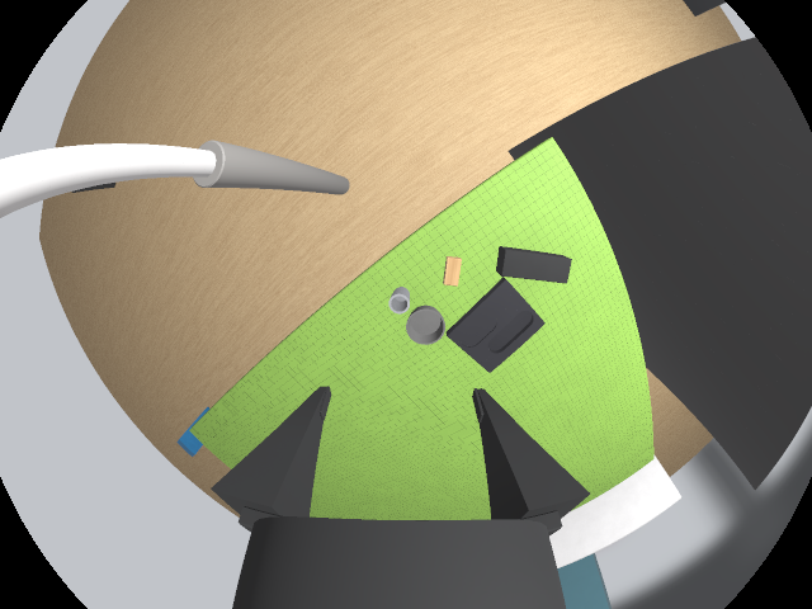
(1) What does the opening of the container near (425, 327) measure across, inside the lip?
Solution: 6cm
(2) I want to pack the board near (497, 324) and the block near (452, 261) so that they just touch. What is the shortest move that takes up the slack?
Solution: 5cm
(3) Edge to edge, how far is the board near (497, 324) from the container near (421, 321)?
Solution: 1cm
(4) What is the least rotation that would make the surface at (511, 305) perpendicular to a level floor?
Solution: 90 degrees
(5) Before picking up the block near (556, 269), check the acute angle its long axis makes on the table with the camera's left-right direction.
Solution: 3 degrees
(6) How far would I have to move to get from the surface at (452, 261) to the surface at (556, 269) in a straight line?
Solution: 16cm
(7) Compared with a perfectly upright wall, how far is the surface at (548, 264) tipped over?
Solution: 90 degrees
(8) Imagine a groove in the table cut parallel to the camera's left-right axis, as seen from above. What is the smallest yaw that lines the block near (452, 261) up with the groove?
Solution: 85 degrees
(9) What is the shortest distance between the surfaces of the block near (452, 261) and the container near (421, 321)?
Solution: 4cm
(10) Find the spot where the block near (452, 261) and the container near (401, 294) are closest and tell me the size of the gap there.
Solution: 5cm
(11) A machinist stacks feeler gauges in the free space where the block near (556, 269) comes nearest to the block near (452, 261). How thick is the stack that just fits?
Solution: 6cm
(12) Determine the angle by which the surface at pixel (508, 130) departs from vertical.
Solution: 90 degrees
